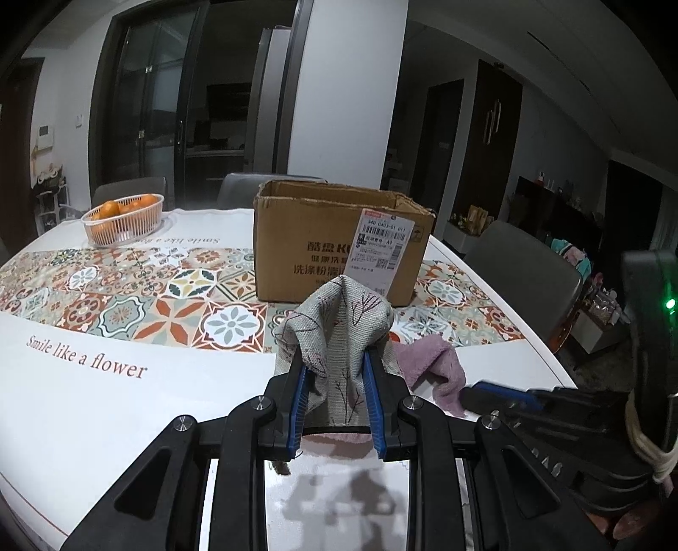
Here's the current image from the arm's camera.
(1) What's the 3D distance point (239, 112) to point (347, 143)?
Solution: 2.49 meters
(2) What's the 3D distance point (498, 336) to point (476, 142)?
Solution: 2.59 meters
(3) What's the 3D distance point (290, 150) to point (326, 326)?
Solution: 1.53 meters
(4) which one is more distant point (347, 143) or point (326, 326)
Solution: Point (347, 143)
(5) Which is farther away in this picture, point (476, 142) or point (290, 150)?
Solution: Point (476, 142)
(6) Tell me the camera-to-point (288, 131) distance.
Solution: 1.31 meters
